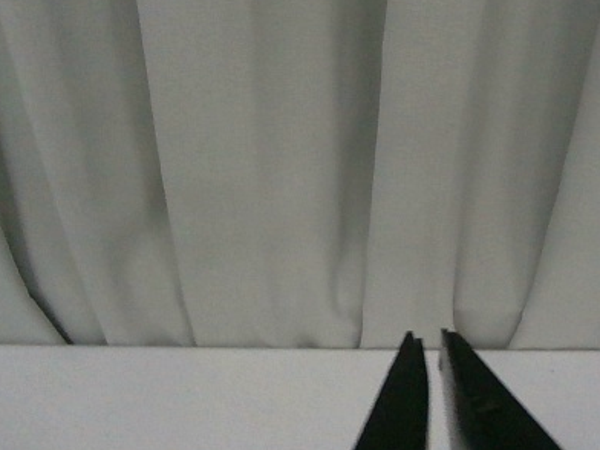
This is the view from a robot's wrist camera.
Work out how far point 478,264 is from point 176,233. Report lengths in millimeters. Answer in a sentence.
Measured in 3D, the distance from point 478,264 to point 176,233 is 223 millimeters.
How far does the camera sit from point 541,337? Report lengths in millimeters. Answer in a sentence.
The distance from the camera to point 541,337 is 499 millimeters.
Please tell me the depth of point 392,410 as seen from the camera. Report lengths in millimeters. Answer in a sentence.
The depth at point 392,410 is 78 millimeters.
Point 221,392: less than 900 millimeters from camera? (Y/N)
Y.
